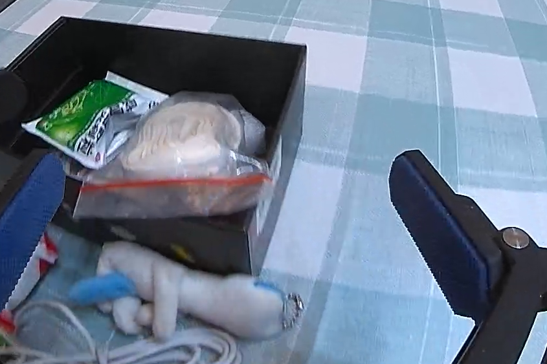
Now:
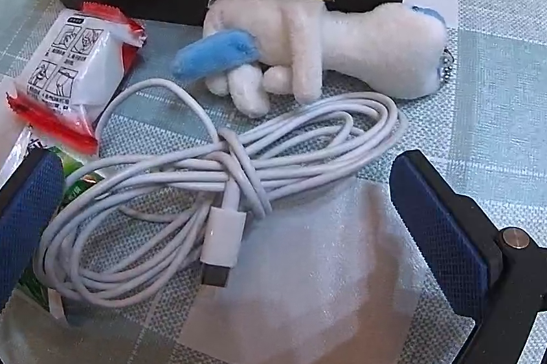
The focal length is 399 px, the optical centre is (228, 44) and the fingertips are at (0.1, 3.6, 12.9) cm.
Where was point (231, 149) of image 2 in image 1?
out of view
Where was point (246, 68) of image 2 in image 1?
[126, 299]
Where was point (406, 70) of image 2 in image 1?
[244, 325]
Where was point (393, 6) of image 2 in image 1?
[240, 278]
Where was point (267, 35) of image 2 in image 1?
[140, 284]
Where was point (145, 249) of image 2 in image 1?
out of view
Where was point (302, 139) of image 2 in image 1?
[160, 360]
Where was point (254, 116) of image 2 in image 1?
[129, 334]
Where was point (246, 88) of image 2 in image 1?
[124, 315]
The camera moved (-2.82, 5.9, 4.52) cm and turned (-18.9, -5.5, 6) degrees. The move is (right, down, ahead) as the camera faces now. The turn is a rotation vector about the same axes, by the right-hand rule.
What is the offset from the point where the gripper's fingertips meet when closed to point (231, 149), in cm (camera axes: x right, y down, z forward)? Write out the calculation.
Match in image 1: out of view, so can't triangulate
Depth ≈ 11.3 cm
Right of the camera = (x - centre x) * depth / focal length = (231 - 228) * 11.3 / 399 = 0.1 cm
Down from the camera = (y - centre y) * depth / focal length = (149 - 44) * 11.3 / 399 = 3.0 cm
Offset = (right, down, depth) - fingertips = (0.1, 3.0, 11.3) - (0.1, 3.6, 12.9) = (0.0, -0.6, -1.6) cm
Between the fingers? maybe
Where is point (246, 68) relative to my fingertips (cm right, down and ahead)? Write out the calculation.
Match in image 1: (126, 299)
Lens distortion: too large to triangulate
Depth ≈ 14.7 cm
Right of the camera = (x - centre x) * depth / focal length = (246 - 228) * 14.7 / 399 = 0.7 cm
Down from the camera = (y - centre y) * depth / focal length = (68 - 44) * 14.7 / 399 = 0.9 cm
Offset = (right, down, depth) - fingertips = (0.7, 0.9, 14.7) - (0.1, 3.6, 12.9) = (0.6, -2.7, 1.8) cm
Between the fingers? no
